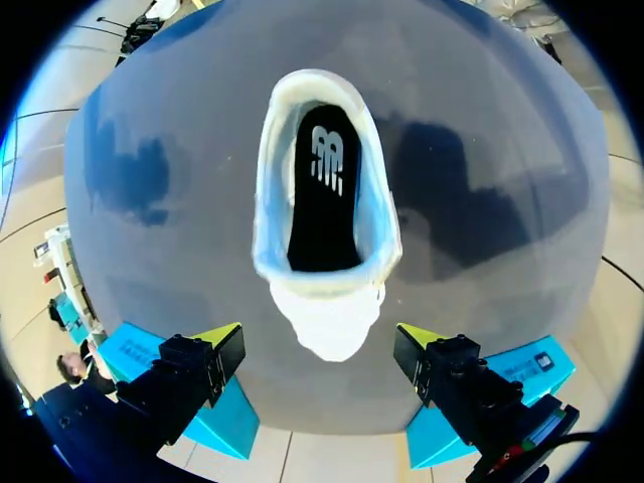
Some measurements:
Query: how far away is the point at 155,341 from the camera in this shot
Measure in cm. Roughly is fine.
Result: 34 cm.
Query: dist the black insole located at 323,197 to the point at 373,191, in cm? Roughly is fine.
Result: 6 cm.
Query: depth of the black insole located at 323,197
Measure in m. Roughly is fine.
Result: 0.18 m.
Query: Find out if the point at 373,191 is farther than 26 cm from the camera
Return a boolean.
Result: False
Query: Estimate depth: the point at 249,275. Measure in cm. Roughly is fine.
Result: 26 cm.
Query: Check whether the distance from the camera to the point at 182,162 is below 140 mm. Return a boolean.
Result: False
